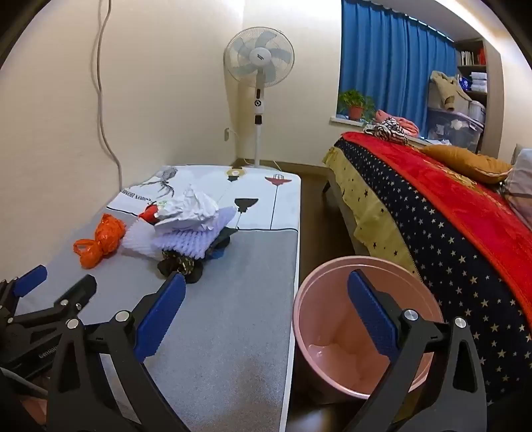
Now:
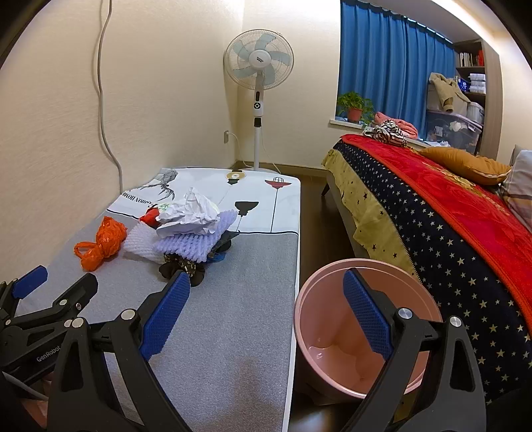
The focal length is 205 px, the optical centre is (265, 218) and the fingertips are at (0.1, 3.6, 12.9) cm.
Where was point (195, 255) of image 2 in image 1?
[193, 252]
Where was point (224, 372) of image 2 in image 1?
[222, 370]
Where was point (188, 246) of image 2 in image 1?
[185, 242]
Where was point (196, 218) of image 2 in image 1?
[194, 214]
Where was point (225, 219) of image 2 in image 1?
[224, 216]
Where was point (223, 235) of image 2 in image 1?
[222, 231]
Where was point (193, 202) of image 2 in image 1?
[192, 198]
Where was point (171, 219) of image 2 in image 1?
[169, 216]
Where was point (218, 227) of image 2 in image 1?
[217, 224]
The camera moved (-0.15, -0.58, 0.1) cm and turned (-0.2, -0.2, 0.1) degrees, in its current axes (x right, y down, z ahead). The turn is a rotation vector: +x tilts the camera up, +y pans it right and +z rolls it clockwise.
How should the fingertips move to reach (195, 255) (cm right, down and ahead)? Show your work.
Match in image 1: (193, 252)
Lens distortion: small
Corrected for the turn = (193, 252) rotated by (0.2, 0.2, -0.1) degrees = (194, 251)
Shift in y = 251 - 255 = -4 px, too small to triangulate
Depth ~ 23.9 cm
Right of the camera ~ -8.7 cm
Down from the camera ~ 4.6 cm
Offset = (right, down, depth) - fingertips = (-8.7, 4.6, 23.9) - (0.1, 3.6, 12.9) = (-8.8, 1.0, 11.0) cm
Would the fingertips close on that exact spot? no
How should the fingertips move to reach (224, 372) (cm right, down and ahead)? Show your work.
Match in image 1: (222, 370)
Lens distortion: too large to triangulate
Depth ~ 16.4 cm
Right of the camera ~ -4.2 cm
Down from the camera ~ 15.8 cm
Offset = (right, down, depth) - fingertips = (-4.2, 15.8, 16.4) - (0.1, 3.6, 12.9) = (-4.3, 12.2, 3.5) cm
Would the fingertips close on that exact spot? no
